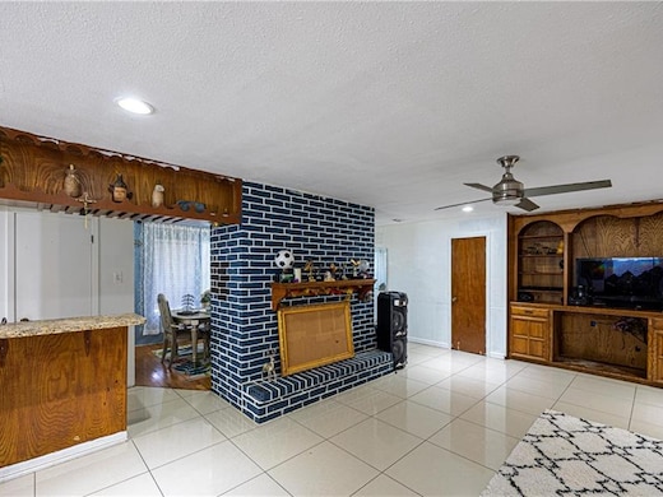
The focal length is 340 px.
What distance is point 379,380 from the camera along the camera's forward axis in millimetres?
4373

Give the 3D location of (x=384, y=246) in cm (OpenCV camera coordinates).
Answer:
(113, -4, 710)

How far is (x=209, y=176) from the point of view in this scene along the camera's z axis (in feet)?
11.0

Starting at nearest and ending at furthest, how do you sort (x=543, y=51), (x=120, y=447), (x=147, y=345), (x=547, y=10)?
1. (x=547, y=10)
2. (x=543, y=51)
3. (x=120, y=447)
4. (x=147, y=345)

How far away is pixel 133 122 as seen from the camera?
2.12 meters

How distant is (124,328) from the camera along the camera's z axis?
2.97 metres

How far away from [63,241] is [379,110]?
12.7 ft

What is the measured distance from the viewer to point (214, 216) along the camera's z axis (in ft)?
11.0

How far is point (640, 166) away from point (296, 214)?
10.9ft

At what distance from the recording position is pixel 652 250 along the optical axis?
4.57m

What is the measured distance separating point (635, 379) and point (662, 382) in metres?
0.25

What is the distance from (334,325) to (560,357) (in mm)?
3727

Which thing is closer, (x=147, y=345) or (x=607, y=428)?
(x=607, y=428)

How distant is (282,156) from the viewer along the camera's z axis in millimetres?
2724

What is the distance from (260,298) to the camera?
11.9ft

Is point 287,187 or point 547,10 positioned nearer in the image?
point 547,10

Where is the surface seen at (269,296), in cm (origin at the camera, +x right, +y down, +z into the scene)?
(-68, 53, 371)

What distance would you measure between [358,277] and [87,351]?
309cm

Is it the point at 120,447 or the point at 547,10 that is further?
the point at 120,447

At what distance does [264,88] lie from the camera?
1667mm

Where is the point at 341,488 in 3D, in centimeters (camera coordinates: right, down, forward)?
(7, 162, 227)

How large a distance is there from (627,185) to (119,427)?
17.9ft

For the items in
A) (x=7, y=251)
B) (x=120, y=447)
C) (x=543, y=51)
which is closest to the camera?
(x=543, y=51)
